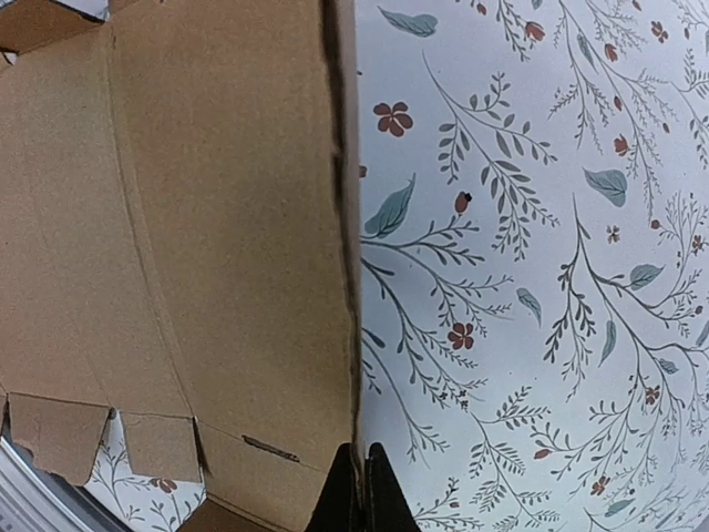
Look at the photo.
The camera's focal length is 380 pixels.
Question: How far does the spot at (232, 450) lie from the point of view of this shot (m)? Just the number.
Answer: 0.166

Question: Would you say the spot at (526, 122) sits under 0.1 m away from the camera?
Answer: no

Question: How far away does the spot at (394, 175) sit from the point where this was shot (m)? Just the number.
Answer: 0.160

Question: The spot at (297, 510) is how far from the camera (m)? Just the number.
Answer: 0.156

